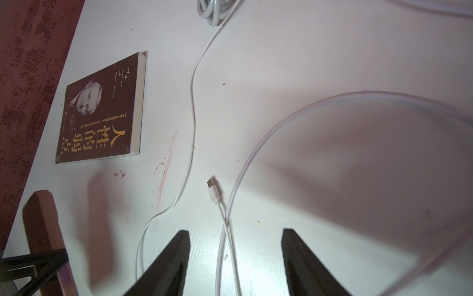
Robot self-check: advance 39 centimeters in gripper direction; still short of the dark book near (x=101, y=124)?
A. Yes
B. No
B
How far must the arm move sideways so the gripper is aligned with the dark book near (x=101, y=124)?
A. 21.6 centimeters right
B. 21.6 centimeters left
B
